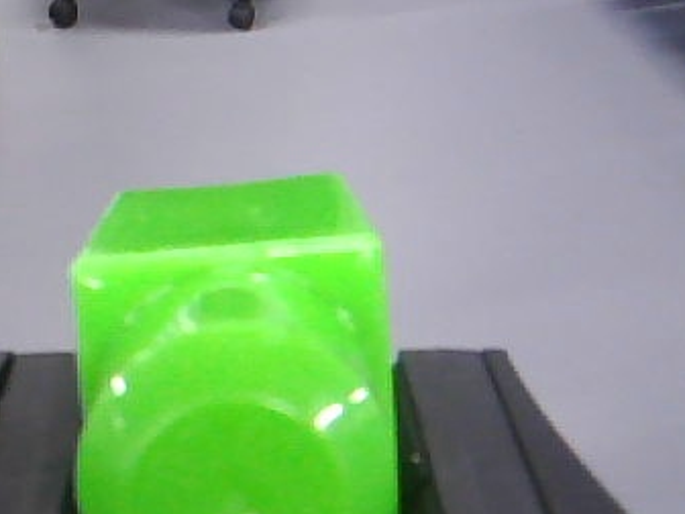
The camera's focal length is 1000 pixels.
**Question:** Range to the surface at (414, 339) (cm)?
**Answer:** 154.7

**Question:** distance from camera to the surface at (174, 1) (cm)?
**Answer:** 211.5

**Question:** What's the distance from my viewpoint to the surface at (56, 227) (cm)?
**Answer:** 163.0

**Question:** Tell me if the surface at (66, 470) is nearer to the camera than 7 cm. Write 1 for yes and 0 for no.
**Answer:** 0

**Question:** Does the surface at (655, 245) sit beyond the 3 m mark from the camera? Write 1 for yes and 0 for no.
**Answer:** 0

